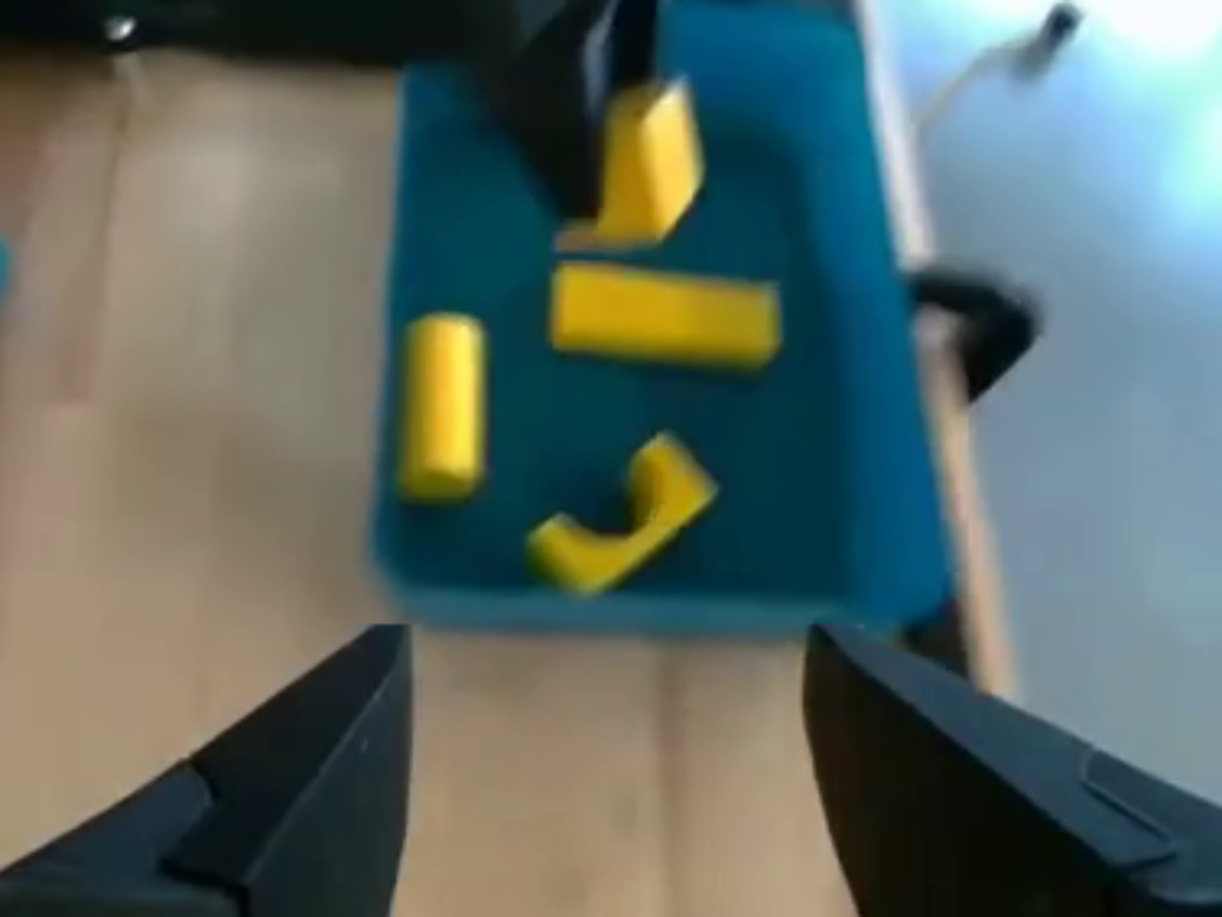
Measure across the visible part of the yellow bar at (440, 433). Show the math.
Physical size ≈ 6.9 cm
Edges: (440, 313), (440, 499)
Size in pixels = 499 - 313 = 186 px
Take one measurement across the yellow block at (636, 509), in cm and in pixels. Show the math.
Physical size ≈ 6.8 cm
Edges: (550, 576), (697, 463)
Size in pixels = √((697 - 550)² + (576 - 463)²) = 185 px
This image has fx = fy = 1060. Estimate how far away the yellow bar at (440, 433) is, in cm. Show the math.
Distance from the camera = focal length × physical size / size in pixels = 1060 × 6.9 / 186 = 39.3 cm
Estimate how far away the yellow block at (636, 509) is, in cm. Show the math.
Distance from the camera = focal length × physical size / size in pixels = 1060 × 6.8 / 185 = 39.0 cm
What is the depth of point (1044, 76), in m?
1.849
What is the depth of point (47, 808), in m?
0.331
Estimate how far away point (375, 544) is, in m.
0.345
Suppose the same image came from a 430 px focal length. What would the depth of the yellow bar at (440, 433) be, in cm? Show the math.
Distance from the camera = focal length × physical size / size in pixels = 430 × 6.9 / 186 = 16.0 cm
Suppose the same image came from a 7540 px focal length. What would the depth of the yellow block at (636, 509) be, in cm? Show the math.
Distance from the camera = focal length × physical size / size in pixels = 7540 × 6.8 / 185 = 277.1 cm
